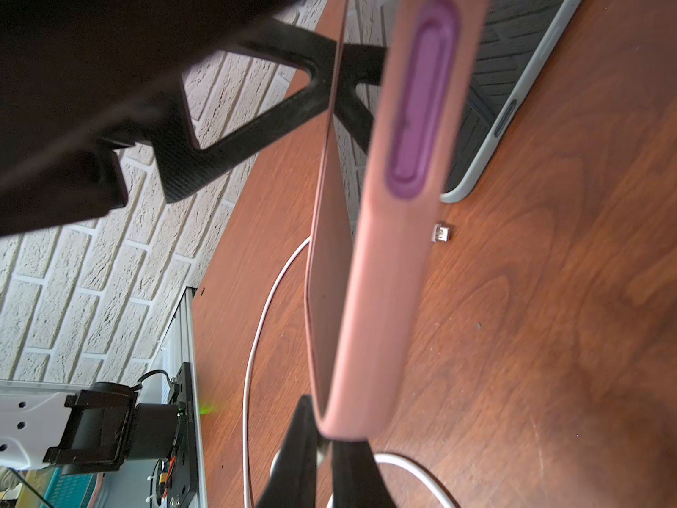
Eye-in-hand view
> From this vantage point, how far off is pixel (66,457)?
a: 12 inches
b: 6 inches
a
> From this vantage point, how far off is pixel (636,88)?
a: 3 inches
b: 5 inches
b
> From this vantage point, how far off is pixel (167,465)?
a: 10 inches
b: 16 inches
b
